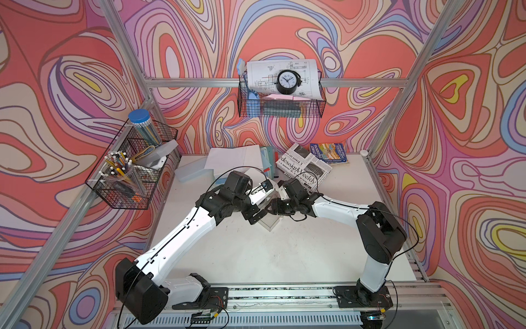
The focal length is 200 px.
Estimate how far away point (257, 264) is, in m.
0.837
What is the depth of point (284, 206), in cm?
80.3
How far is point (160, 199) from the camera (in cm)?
107.4
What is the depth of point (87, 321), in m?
0.628
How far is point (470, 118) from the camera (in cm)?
65.0
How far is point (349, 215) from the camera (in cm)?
54.0
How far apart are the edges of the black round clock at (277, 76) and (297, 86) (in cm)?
9.0
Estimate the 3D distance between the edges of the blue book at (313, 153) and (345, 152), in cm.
18.2
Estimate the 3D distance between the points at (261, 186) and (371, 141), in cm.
90.5
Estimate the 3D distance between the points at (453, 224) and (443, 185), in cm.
14.2
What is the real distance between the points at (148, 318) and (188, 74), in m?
0.897
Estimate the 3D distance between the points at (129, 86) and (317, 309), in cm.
114.8
